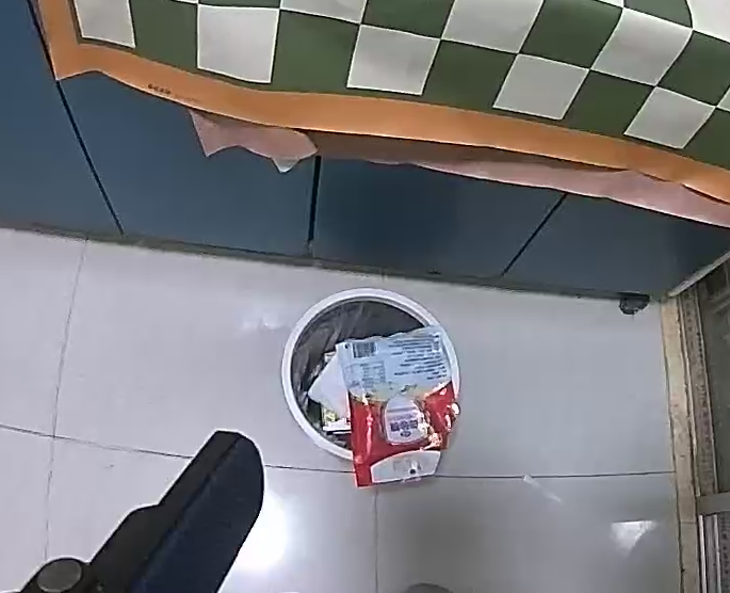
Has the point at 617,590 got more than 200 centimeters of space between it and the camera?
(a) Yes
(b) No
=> b
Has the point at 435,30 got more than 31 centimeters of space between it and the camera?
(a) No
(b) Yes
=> b
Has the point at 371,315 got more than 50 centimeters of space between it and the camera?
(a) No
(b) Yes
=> b
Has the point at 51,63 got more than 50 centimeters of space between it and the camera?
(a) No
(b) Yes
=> b
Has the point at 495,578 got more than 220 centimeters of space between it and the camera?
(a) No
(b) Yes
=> a
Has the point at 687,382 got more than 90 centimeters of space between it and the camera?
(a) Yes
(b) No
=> a
